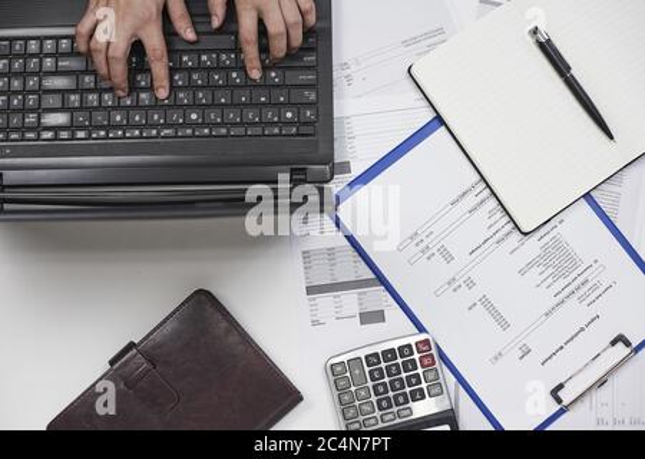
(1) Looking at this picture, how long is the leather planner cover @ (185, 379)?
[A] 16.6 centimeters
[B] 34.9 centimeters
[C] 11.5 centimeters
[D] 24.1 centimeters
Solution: [D] 24.1 centimeters
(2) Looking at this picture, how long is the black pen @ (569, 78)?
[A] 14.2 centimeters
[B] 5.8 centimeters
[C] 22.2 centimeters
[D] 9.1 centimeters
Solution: [A] 14.2 centimeters
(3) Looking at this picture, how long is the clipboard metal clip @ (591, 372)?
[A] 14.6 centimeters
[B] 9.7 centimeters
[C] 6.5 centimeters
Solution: [B] 9.7 centimeters
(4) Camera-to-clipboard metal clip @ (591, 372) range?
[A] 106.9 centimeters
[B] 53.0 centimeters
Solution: [A] 106.9 centimeters
